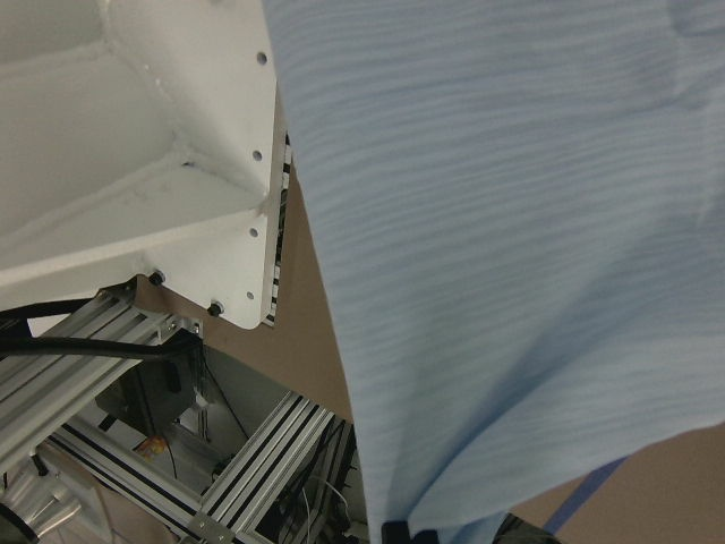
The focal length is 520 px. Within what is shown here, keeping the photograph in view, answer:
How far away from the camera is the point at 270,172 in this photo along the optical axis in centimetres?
34.5

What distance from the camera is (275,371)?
1.581 feet

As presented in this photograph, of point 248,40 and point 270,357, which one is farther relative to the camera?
point 270,357

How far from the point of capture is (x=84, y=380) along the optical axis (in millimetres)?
475

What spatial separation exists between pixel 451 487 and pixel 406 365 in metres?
0.05

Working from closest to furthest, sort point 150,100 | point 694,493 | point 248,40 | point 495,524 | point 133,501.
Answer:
point 495,524 < point 248,40 < point 694,493 < point 150,100 < point 133,501

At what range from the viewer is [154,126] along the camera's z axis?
0.37 metres

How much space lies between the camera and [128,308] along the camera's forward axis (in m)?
0.53

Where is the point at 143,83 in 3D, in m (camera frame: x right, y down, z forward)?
(-0.153, -0.130, 0.364)

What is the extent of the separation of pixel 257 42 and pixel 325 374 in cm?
27.0

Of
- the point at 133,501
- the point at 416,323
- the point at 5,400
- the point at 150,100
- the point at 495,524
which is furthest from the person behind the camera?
the point at 133,501

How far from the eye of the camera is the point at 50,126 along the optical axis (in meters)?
0.33

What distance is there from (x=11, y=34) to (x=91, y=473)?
1.782 ft

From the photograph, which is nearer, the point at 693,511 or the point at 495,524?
the point at 495,524

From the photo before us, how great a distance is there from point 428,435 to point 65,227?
0.27 m

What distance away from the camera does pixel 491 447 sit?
6.47 inches

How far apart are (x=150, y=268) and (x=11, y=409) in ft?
0.54

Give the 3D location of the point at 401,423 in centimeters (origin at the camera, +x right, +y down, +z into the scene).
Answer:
(1.2, 5.0, 17.0)

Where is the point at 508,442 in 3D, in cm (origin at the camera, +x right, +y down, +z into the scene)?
(4.6, 5.5, 16.6)

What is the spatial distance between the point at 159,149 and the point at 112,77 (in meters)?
0.05

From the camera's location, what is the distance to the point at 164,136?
1.231 ft

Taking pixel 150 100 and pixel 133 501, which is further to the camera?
pixel 133 501

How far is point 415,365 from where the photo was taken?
187 mm
